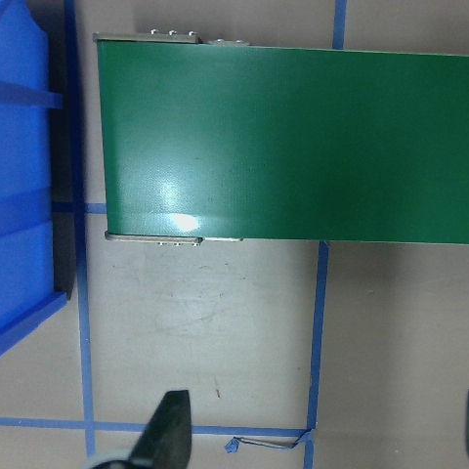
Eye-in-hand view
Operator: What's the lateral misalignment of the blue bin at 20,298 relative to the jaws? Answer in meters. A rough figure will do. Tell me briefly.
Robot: My estimate is 0.25 m left.
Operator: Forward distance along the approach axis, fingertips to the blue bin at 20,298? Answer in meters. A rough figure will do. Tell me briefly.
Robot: Approx. 0.23 m.
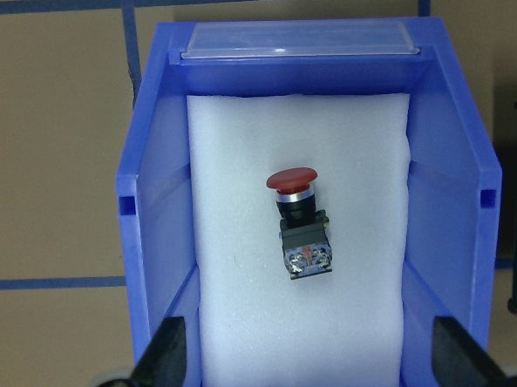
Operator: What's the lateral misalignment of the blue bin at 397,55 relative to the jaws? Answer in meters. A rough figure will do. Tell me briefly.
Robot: My estimate is 0.06 m right.
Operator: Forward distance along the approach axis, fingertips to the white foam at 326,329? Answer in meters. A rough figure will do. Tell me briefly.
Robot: Approx. 0.17 m.
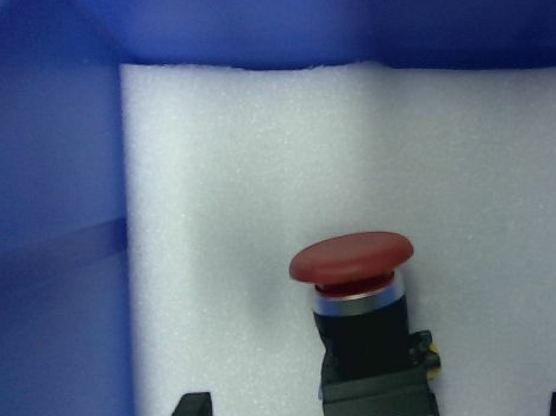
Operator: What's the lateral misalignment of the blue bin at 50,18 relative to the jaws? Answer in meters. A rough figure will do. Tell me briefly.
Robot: My estimate is 0.09 m left.
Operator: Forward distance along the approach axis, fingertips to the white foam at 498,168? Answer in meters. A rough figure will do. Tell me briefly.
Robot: Approx. 0.03 m.
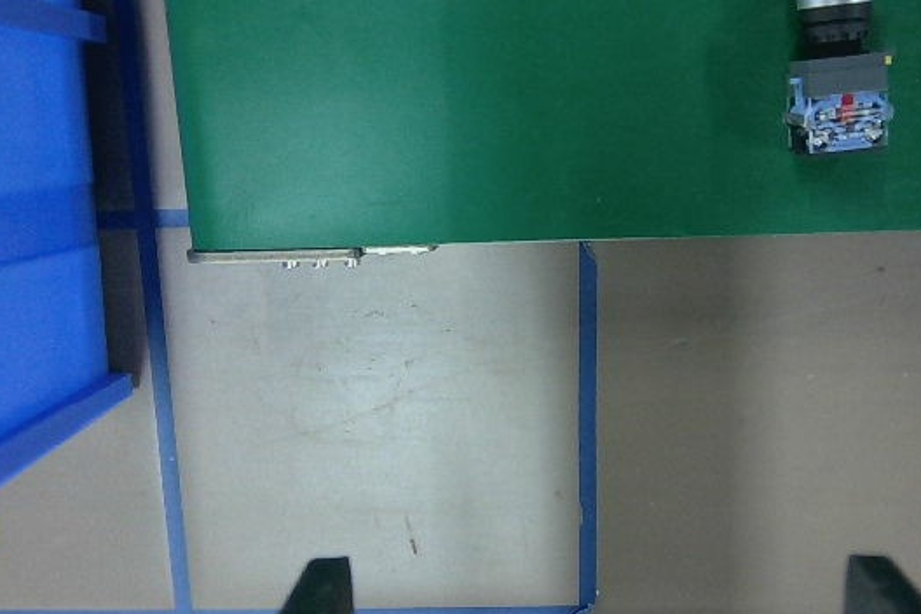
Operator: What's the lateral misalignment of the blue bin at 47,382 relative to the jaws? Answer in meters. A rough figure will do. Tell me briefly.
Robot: My estimate is 0.25 m left.
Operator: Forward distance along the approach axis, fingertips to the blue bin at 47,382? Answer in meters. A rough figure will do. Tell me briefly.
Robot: Approx. 0.23 m.
